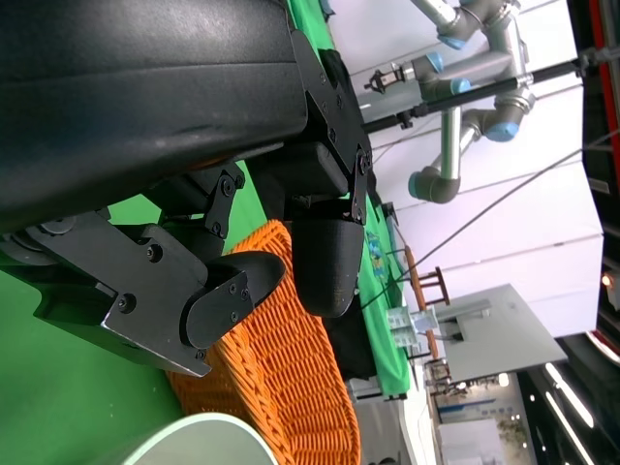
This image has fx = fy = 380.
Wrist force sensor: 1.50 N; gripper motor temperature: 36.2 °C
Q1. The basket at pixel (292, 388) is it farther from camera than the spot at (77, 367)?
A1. yes

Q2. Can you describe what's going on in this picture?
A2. A black robotic gripper reaches over a green surface, with a woven container and the pale rim of a round object nearby. The view is tilted, and behind it are a jointed robot arm, white panels and some furniture in a large indoor space with bright ceiling lights.

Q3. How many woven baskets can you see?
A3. There is one woven basket.

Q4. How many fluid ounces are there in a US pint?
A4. There are 16 US fluid ounces in a US pint.

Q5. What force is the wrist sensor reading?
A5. 1.50 N

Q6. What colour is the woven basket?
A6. The woven basket is orange.

